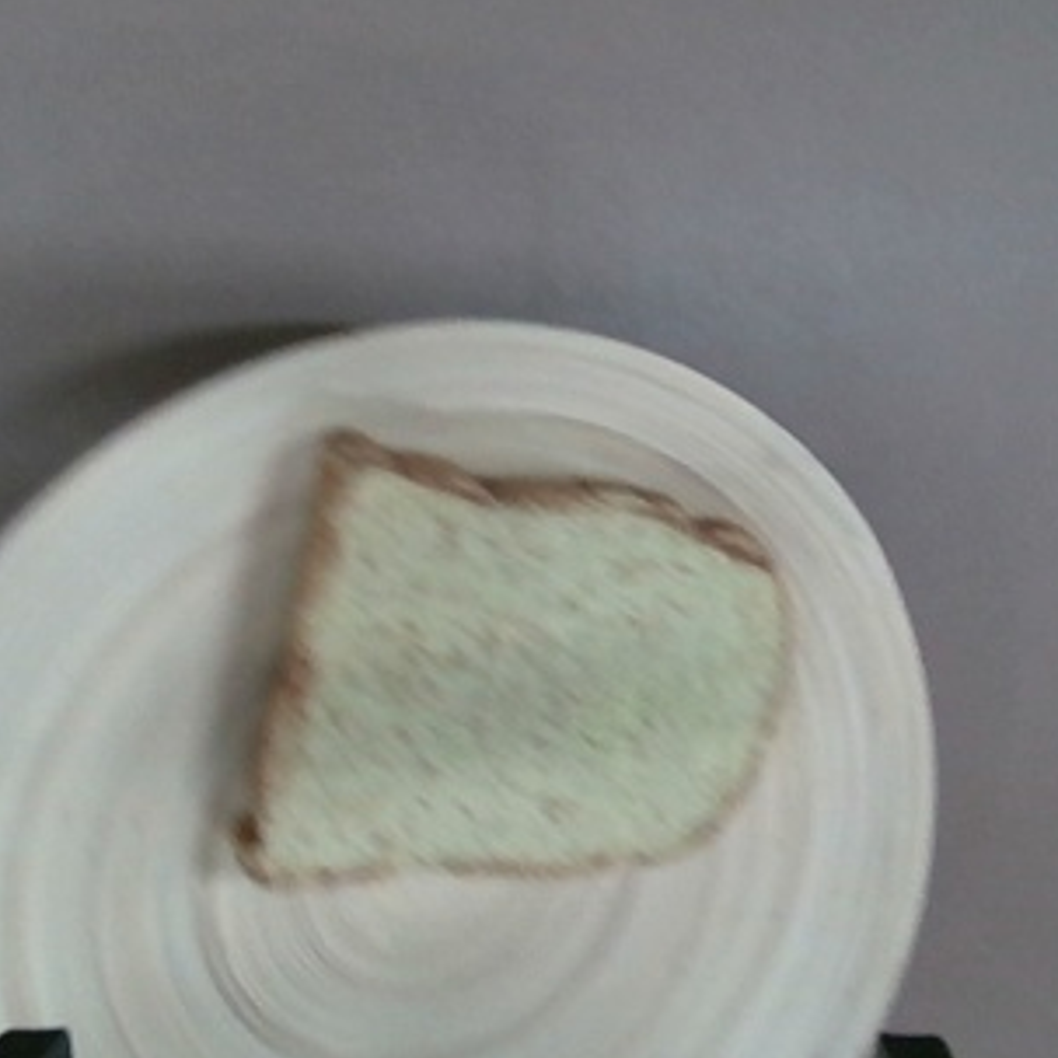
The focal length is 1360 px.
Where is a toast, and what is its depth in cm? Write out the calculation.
Pixel: (515, 675)
Opposite edges: (488, 870), (563, 479)
Apparent size = √((563 - 488)² + (870 - 479)²) = 398 px
Actual size ≈ 10.9 cm
Distance = focal length × actual size / apparent size = 1360 × 10.9 / 398 = 37.2 cm
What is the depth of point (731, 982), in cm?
42.6
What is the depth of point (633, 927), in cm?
41.6
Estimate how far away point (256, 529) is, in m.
0.327
